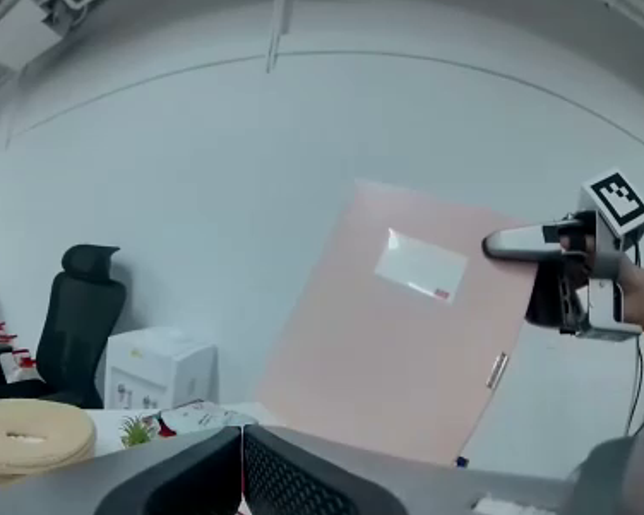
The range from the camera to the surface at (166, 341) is 74 cm.
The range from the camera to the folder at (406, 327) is 26 cm.
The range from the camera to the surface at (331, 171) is 99 cm.
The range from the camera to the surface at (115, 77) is 117 cm.
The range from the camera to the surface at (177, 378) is 64 cm.
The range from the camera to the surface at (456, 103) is 100 cm.
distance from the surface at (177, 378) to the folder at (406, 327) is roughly 70 cm
